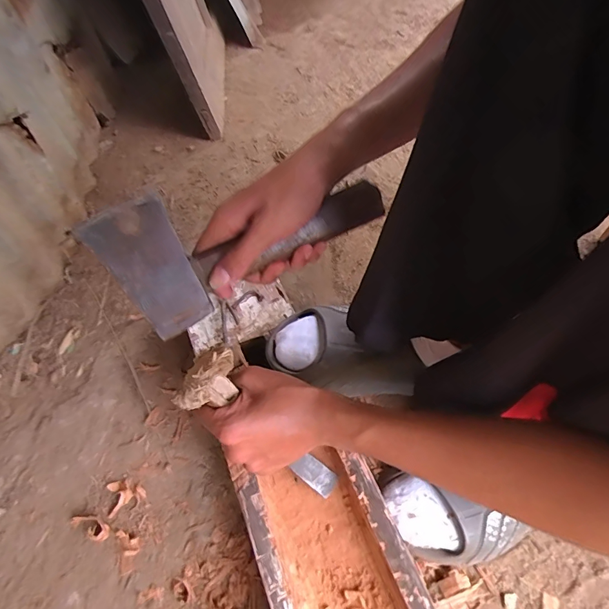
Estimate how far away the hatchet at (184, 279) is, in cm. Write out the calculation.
Edge pixels: (145, 317), (374, 184)
Actual span ≈ 23.1 cm
Apparent span = √((374 - 145)² + (317 - 184)²) = 265 px
Focal length ≈ 400 px
Depth = focal length × actual span / apparent span = 400 × 23.1 / 265 = 34.9 cm
